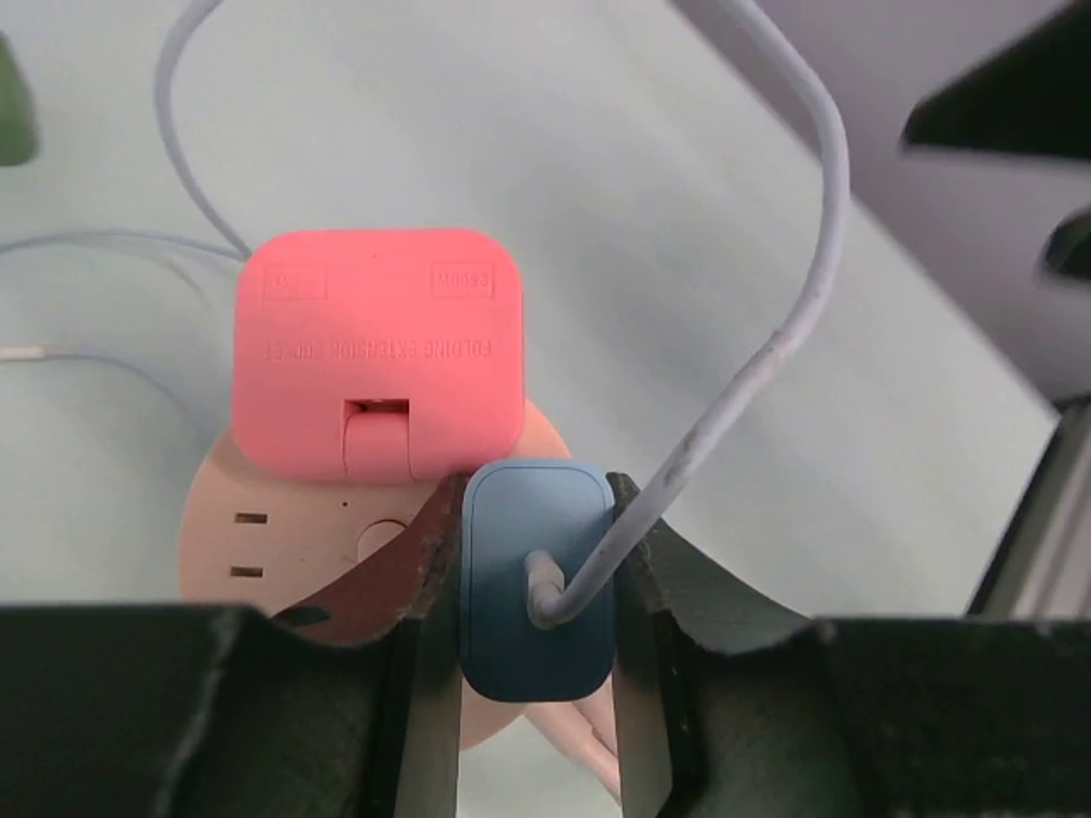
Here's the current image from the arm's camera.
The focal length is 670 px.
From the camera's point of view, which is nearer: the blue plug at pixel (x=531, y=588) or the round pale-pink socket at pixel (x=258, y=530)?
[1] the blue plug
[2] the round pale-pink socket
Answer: 1
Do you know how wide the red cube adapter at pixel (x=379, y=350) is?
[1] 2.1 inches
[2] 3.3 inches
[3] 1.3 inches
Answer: 1
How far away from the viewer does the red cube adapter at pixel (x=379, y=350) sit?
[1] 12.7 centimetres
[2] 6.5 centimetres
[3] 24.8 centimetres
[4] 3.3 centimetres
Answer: 1
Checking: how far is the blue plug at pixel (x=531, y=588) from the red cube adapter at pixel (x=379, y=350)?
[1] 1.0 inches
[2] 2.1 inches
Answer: 2
